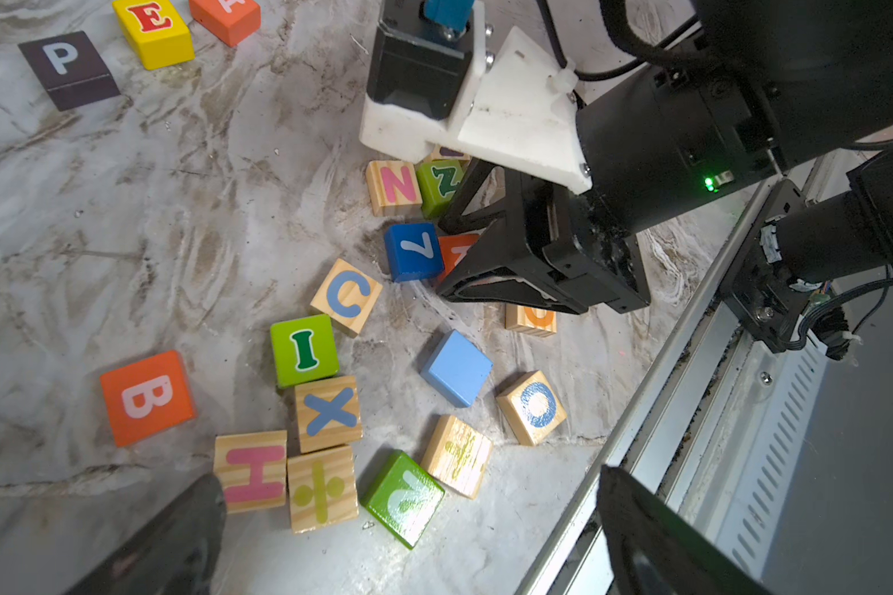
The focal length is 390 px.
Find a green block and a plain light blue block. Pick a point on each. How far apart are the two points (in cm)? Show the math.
Green block: pixel (404, 495), depth ≈ 18.5 cm
Plain light blue block: pixel (457, 366), depth ≈ 21.5 cm
Difference in the image plane ≈ 5.8 cm
Depth difference = 21.5 - 18.5 = 3.0 cm
Straight-line distance = √(difference in the image plane² + depth difference²) = √(5.8² + 3.0²) = 6.5 cm
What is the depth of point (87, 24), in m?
0.223
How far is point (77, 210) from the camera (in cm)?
19.1
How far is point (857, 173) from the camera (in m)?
0.312
